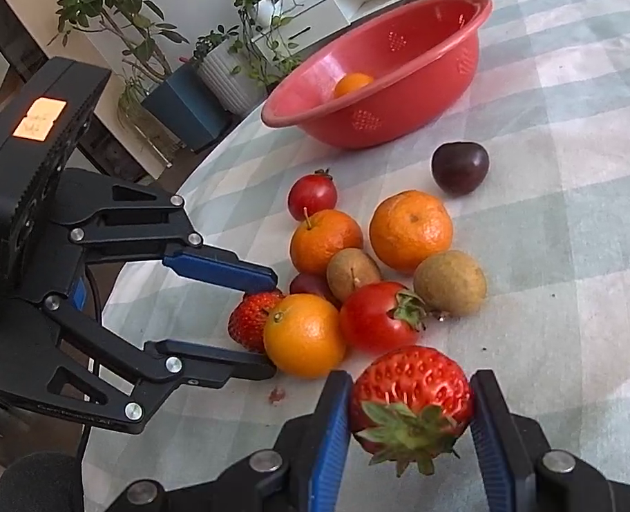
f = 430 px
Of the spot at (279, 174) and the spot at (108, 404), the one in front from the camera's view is the spot at (108, 404).
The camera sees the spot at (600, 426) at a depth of 3.9 inches.
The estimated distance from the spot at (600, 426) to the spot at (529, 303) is 2.3 inches.
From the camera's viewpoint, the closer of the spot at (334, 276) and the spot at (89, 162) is the spot at (334, 276).
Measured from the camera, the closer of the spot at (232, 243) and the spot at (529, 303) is the spot at (529, 303).
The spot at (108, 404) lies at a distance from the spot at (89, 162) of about 142.0 inches.
